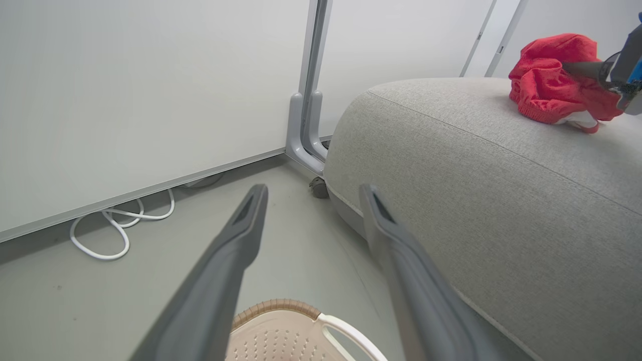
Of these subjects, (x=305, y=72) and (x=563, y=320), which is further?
(x=305, y=72)

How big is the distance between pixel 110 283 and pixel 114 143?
9.58 inches

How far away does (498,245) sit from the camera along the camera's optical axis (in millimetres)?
304

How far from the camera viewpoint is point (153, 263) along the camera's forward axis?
17.74 inches

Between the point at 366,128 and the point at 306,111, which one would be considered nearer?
the point at 366,128

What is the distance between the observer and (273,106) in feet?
2.050

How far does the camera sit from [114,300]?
0.385 meters

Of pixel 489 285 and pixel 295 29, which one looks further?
pixel 295 29

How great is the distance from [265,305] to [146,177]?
0.387 meters

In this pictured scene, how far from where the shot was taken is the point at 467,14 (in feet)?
3.419

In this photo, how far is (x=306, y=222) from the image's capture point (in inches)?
23.87

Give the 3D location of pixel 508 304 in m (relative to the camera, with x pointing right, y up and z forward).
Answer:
(0.244, -0.170, 0.309)

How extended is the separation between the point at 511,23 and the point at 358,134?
1255 millimetres

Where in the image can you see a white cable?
[127,241]

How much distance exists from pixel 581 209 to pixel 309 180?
592 mm

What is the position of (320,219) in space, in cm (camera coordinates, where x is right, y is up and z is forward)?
(-0.2, -11.5, 62.4)

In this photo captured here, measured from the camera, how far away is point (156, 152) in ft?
1.557

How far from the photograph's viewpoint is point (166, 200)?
0.578m

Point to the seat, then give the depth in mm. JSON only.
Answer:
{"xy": [477, 176], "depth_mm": 314}
